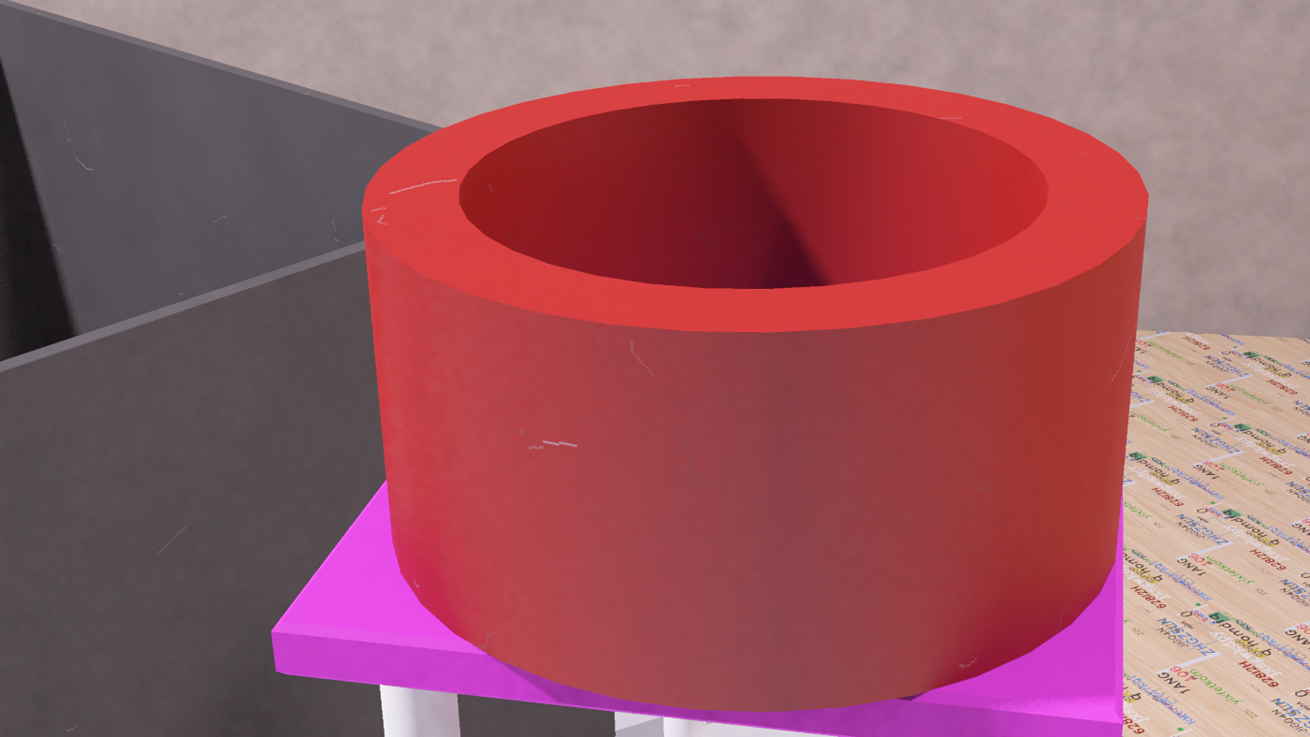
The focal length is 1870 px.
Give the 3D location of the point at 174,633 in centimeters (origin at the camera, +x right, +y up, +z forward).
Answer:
(-13.7, -7.6, 53.4)

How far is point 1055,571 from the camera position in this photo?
22.7cm

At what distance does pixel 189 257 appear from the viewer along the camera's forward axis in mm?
797

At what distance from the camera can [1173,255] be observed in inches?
115.52

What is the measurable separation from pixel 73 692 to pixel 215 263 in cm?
30.0

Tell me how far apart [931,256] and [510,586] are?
3.51 inches

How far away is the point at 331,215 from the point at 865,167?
46.0 centimetres

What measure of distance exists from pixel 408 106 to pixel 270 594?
2575 mm

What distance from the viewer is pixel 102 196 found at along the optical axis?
32.86 inches

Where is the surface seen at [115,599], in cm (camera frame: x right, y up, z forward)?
(-14.9, -6.4, 51.6)

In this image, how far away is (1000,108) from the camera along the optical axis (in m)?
0.27

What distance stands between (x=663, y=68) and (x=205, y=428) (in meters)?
2.49

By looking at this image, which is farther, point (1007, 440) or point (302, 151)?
point (302, 151)

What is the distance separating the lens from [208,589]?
0.54m

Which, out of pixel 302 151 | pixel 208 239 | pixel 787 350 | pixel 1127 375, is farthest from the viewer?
pixel 208 239

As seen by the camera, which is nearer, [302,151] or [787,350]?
[787,350]

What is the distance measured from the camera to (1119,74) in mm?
2834

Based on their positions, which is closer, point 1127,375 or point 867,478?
point 867,478

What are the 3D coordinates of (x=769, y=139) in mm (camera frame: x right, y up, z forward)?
(17, 34, 280)

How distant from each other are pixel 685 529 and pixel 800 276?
88 mm

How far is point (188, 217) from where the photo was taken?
2.581 feet

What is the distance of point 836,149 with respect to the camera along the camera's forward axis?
10.96 inches

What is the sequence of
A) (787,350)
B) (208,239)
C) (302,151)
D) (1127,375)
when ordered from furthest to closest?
(208,239)
(302,151)
(1127,375)
(787,350)
